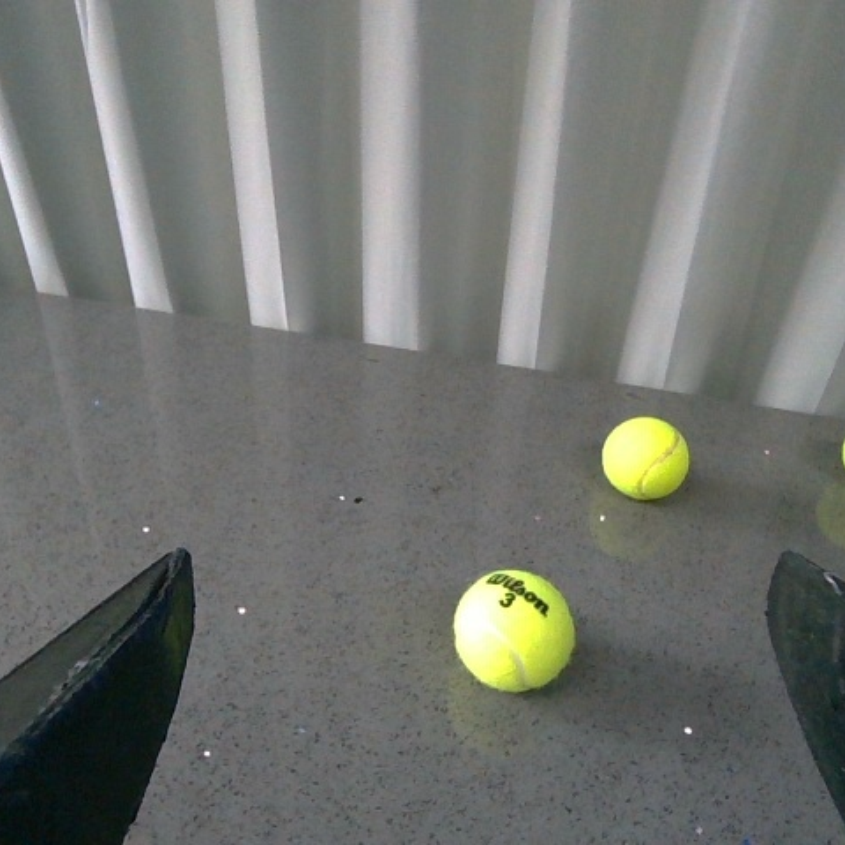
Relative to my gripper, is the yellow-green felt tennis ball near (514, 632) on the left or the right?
Right

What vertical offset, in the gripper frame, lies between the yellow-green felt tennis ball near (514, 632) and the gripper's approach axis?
21.1 centimetres down

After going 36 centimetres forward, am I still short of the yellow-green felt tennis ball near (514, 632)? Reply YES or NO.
NO

